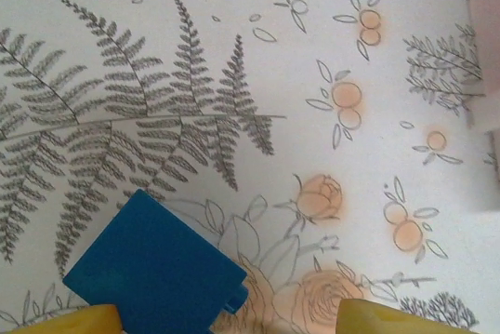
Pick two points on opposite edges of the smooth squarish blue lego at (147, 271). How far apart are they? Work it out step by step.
Physical size: about 3.7 cm
Edge pixels: (100, 234), (213, 323)
Size in pixels = sqrt((213 - 100)^2 + (323 - 234)^2) = 144 px
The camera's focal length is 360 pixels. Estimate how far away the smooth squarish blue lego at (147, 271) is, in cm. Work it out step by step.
Depth = focal length * physical size / size in pixels = 360 * 3.7 / 144 = 9.2 cm
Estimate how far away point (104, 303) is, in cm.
9.3
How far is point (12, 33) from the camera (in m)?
0.131
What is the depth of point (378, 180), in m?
0.144
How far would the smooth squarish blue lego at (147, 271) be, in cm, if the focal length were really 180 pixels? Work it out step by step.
Depth = focal length * physical size / size in pixels = 180 * 3.7 / 144 = 4.6 cm
